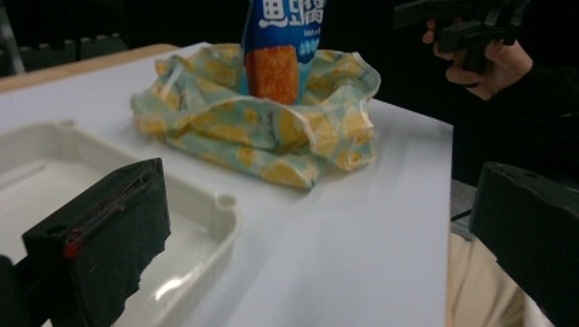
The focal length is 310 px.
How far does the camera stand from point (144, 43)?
143.8 centimetres

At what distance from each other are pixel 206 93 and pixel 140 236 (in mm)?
252

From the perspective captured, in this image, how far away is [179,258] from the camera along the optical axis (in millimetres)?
217

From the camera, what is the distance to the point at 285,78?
354 millimetres

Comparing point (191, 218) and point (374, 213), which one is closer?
point (191, 218)

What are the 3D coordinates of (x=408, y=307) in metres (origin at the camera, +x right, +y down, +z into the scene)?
(0.086, 0.104, 0.223)

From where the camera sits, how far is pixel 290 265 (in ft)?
0.762

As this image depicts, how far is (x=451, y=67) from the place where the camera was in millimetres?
402

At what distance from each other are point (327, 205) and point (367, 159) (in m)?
0.093

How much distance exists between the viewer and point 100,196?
6.6 cm

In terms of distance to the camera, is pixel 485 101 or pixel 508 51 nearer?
pixel 508 51

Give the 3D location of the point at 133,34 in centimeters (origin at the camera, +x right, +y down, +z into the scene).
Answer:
(-72.0, -59.3, 139.9)

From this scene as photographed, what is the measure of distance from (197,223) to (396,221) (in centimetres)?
18.3

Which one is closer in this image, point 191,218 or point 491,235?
point 491,235

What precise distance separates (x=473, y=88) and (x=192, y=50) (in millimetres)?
478

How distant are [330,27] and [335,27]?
0.46 inches

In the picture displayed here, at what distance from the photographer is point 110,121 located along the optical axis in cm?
34.3

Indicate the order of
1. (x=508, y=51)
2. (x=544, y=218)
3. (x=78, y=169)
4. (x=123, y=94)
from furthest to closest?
(x=123, y=94), (x=508, y=51), (x=78, y=169), (x=544, y=218)

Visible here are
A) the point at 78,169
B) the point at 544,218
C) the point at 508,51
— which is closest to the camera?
the point at 544,218

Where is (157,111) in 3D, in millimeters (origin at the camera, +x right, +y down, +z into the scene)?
(-127, -50, 293)

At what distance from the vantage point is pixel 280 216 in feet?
0.887

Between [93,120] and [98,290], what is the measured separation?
1.119 feet

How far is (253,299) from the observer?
205mm
